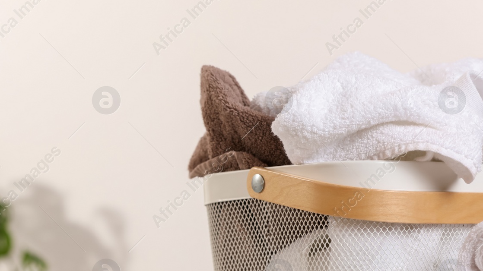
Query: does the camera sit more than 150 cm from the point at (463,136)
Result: no
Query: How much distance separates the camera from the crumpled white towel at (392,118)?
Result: 88.3 cm
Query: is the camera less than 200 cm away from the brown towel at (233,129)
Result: yes
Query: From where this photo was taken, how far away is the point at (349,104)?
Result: 89.6 cm
